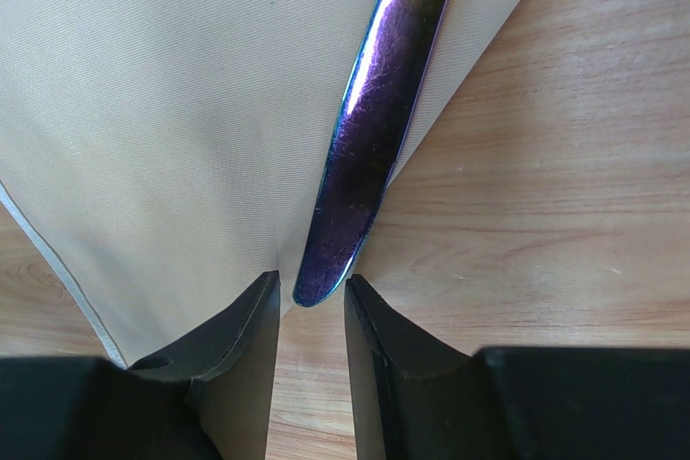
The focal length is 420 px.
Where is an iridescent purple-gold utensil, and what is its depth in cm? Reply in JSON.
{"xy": [391, 61], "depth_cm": 10.3}
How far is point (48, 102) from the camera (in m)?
0.154
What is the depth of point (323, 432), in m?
0.220
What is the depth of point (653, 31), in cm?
8.6
